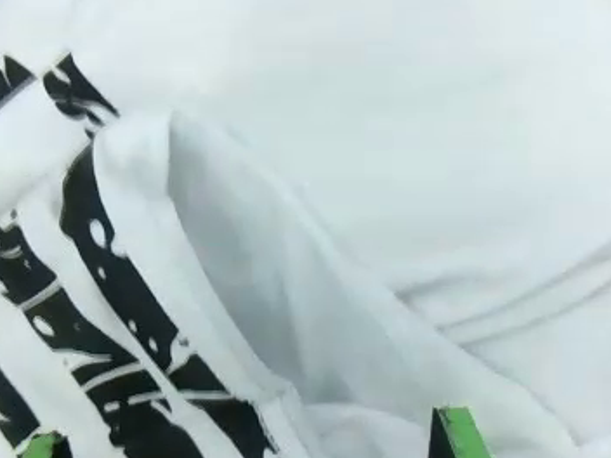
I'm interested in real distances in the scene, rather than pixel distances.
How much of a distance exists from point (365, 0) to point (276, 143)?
3.3 cm

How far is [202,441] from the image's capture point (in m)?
0.146

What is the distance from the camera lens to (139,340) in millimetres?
126

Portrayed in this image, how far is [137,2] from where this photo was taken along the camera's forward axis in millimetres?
120

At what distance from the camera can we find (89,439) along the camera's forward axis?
0.499 feet

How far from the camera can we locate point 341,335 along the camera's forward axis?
13.6 cm

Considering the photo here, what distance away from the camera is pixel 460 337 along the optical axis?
0.139m

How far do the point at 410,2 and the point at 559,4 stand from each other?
31 mm

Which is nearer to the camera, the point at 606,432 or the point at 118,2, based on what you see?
the point at 118,2

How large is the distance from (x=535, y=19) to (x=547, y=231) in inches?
1.79

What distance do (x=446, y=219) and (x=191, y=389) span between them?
65 millimetres

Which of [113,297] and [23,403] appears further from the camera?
[23,403]

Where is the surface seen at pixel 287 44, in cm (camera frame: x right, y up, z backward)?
(-0.3, 3.6, -11.8)

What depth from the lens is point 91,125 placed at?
123 mm

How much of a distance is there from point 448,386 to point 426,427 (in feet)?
0.046

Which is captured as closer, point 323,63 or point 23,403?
point 323,63

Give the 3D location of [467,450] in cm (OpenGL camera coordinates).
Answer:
(3.3, -4.3, -11.7)

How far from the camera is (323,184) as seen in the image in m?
0.126

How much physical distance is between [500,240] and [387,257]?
2.5 cm

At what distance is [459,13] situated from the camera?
115 mm

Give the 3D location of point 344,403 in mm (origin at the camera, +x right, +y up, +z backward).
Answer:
(9, -40, -143)
